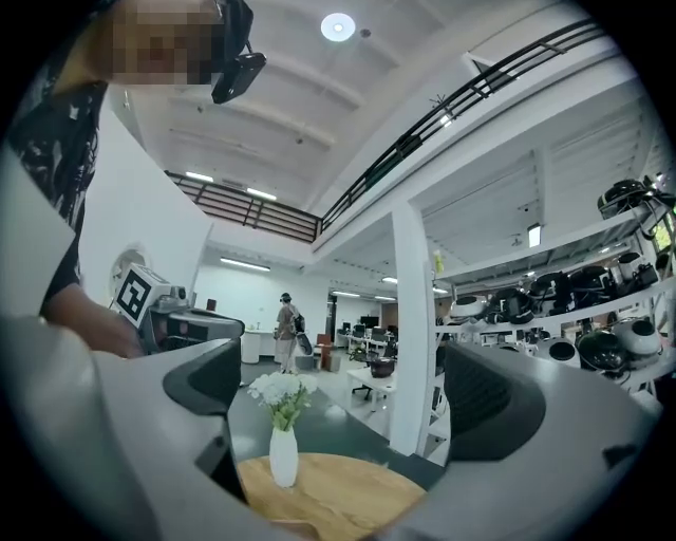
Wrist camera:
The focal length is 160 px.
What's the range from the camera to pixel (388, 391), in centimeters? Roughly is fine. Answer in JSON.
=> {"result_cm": 139}
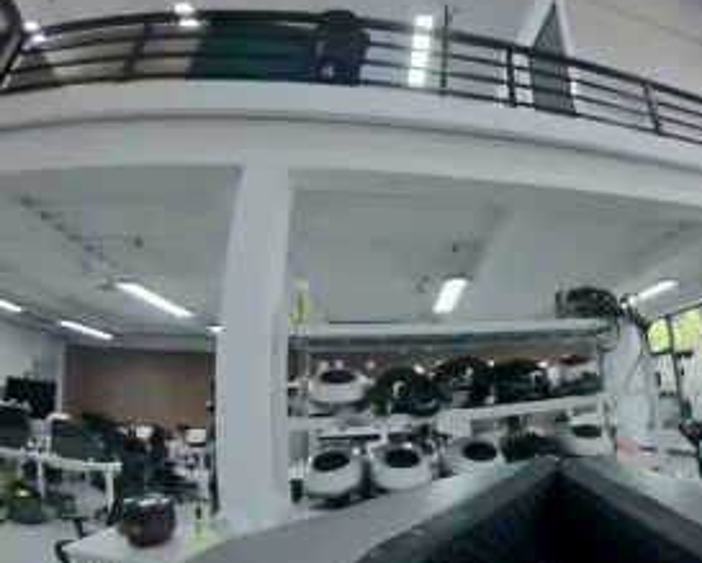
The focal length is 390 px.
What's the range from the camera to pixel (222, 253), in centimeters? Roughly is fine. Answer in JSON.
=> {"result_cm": 400}
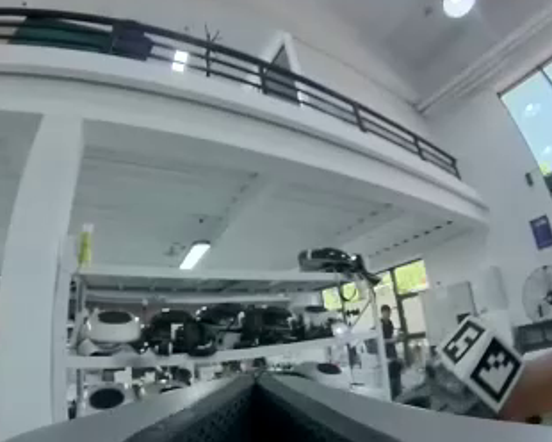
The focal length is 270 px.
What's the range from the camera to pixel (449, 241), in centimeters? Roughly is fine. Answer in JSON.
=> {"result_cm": 447}
